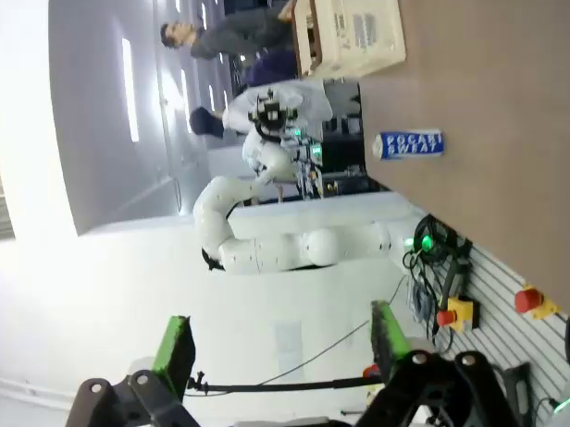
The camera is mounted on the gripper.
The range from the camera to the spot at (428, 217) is 2.9 feet.
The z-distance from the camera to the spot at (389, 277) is 6.8 feet.
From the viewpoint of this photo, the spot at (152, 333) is 7.0 feet away.
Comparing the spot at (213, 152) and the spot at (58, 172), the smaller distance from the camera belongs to the spot at (58, 172).
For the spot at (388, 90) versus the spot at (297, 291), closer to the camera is the spot at (388, 90).
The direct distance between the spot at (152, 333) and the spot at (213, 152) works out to 14.3 feet.
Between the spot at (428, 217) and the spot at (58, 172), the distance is 7.1 feet.
